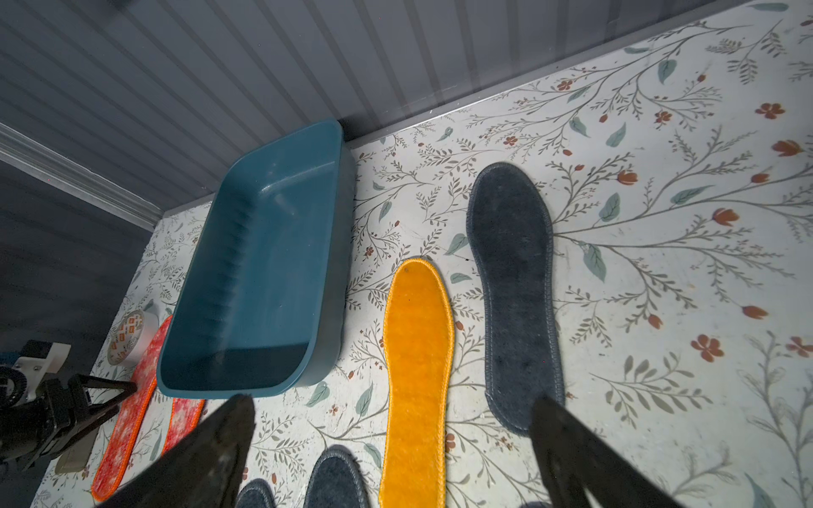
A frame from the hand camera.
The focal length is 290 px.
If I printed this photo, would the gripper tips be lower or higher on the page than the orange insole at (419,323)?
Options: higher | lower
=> lower
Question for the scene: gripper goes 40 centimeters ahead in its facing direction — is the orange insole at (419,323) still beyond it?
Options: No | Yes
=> No
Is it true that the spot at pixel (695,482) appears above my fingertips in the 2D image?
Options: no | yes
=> no
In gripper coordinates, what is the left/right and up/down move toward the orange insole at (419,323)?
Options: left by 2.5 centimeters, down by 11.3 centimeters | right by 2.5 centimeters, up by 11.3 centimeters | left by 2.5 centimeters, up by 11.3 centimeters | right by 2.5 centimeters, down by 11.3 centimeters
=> right by 2.5 centimeters, down by 11.3 centimeters
